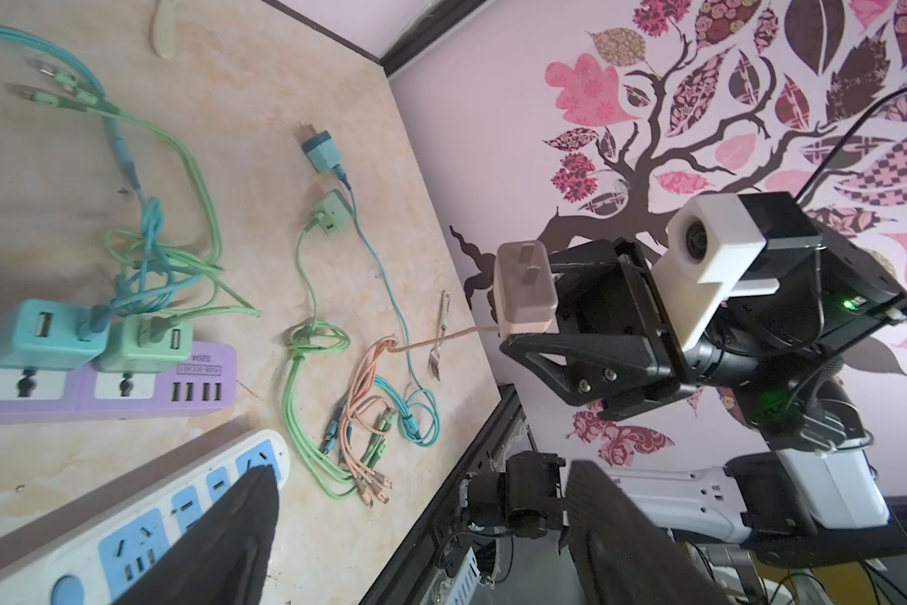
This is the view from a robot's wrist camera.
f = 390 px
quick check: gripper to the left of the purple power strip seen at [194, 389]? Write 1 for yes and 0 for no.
0
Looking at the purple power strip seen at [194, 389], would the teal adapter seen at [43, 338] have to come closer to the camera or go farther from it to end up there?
farther
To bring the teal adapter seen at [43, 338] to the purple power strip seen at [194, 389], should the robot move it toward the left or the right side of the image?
right
